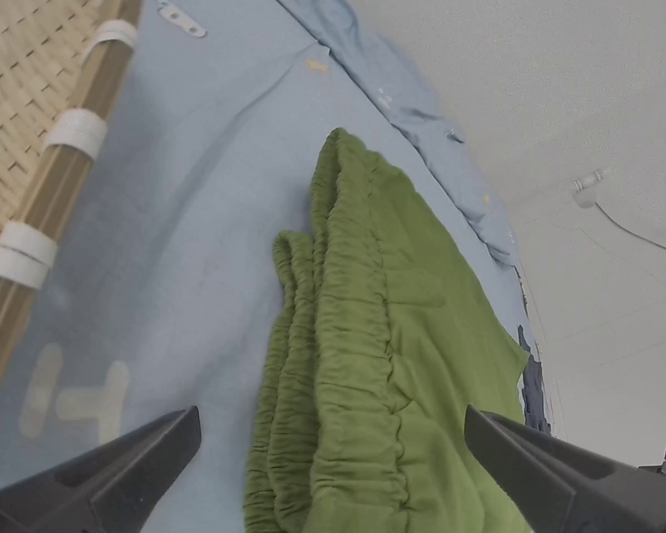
- Compute the depth of the spot at pixel 276,45 in camera coordinates.
- 0.26m
- What's the distance to the spot at pixel 226,371 from the camera position?
- 0.10m
- hey which is further back, the spot at pixel 541,240 or the spot at pixel 270,444
- the spot at pixel 541,240
- Tell me which of the spot at pixel 138,356 and the spot at pixel 529,84 is more distant from the lens.
- the spot at pixel 529,84
- Range to the spot at pixel 434,15?
- 1.03m
